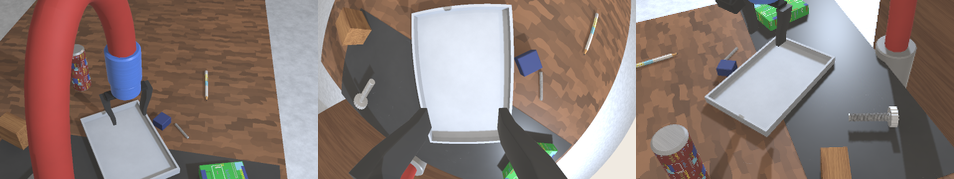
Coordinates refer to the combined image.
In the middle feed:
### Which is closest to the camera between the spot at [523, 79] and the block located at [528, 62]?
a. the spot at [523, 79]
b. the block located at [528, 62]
b

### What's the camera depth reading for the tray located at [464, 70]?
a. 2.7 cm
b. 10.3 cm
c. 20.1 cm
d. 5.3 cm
c

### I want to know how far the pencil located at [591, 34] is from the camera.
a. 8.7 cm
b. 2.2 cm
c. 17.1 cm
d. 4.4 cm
c

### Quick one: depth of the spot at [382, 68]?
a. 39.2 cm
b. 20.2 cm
b

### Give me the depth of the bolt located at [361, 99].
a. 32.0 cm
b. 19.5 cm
b

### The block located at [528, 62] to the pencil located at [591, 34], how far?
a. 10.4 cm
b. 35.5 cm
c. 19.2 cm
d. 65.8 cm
c

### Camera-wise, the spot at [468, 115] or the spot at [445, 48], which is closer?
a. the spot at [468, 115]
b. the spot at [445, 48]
b

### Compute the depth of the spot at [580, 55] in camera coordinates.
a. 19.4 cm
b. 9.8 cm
a

